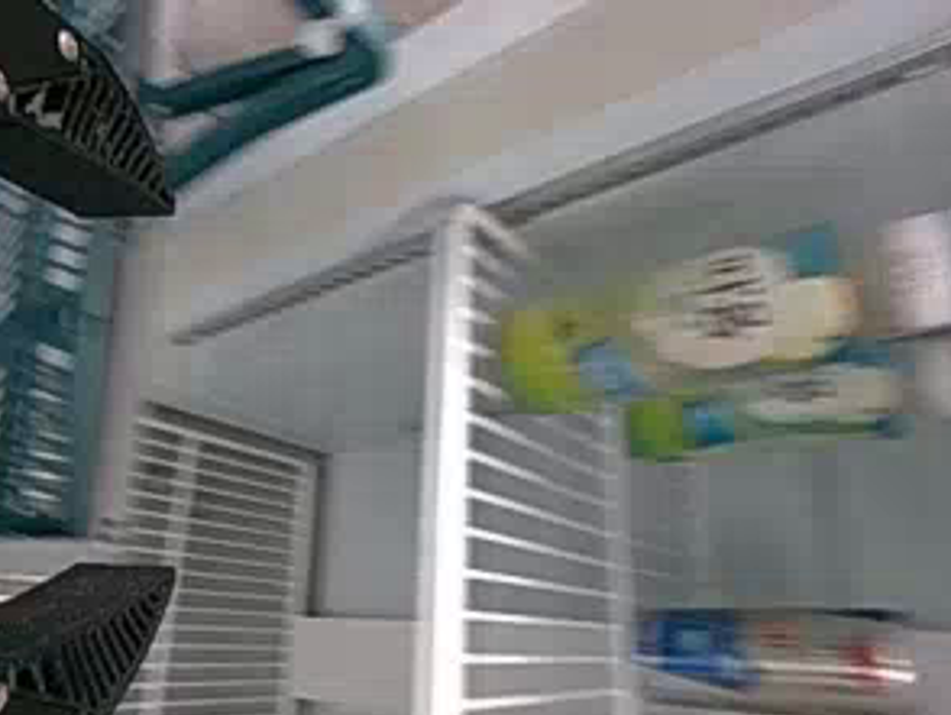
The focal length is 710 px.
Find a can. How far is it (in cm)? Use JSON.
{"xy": [771, 661], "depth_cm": 34.5}
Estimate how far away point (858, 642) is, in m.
0.328
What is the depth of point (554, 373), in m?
0.312
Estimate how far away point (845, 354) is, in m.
0.261
